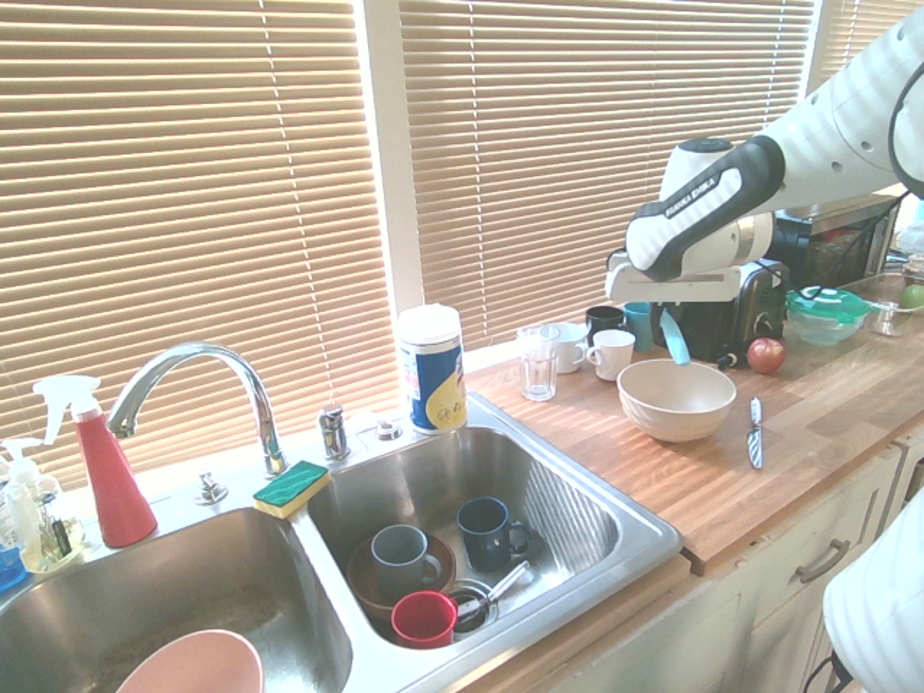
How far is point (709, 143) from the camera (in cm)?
71.6
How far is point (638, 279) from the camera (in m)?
0.861
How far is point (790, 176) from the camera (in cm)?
50.4
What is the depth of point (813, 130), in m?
0.482
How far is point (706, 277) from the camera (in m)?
0.855
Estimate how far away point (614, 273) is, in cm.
85.3
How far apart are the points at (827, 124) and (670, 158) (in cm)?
28.1
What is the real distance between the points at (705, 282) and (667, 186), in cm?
18.1
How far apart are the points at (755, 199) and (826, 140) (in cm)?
7.2
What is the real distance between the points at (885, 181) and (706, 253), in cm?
21.1
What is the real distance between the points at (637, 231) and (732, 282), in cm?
25.9
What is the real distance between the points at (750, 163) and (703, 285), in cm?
36.2
